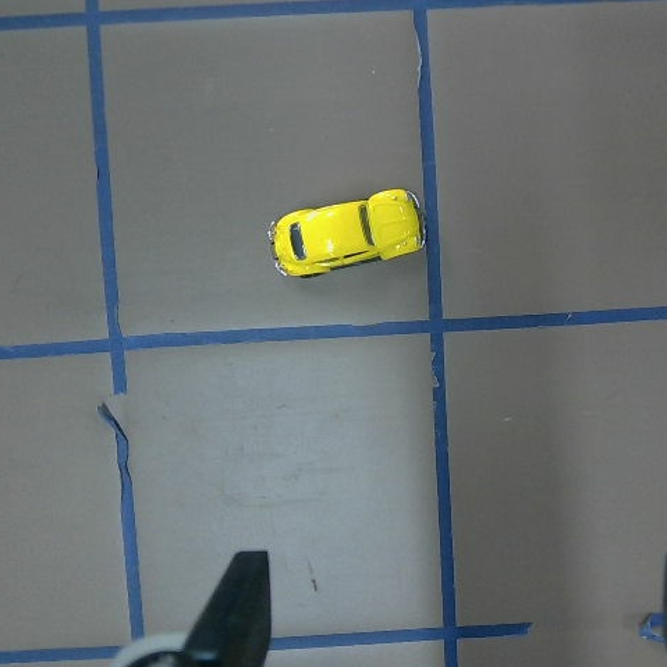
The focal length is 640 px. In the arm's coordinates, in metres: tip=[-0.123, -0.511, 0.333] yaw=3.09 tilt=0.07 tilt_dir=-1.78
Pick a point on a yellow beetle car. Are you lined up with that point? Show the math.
Yellow beetle car: at (319, 241)
Spot straight below the gripper: (423, 394)
Offset right in the picture ~ -0.074 m
Offset up in the picture ~ 0.113 m
Picture right, in the arm's axes = (cos(yaw), sin(yaw)) = (cos(3.09), sin(3.09)) = (-0.999, 0.052)
Picture up, in the arm's axes = (-sin(yaw), cos(yaw)) = (-0.052, -0.999)
Move = offset right * picture right + offset up * picture up = -0.074 * (-0.999, 0.052) + 0.113 * (-0.052, -0.999) = (0.068, -0.117) m
Goal = tip + move = (-0.123, -0.511) + (0.068, -0.117) = (-0.055, -0.628) m
Distance to move = sqrt(0.068**2 + (-0.117)**2) = 0.135 m
Lined up (within 0.02 m)? 0.135 >= 0.02, so no
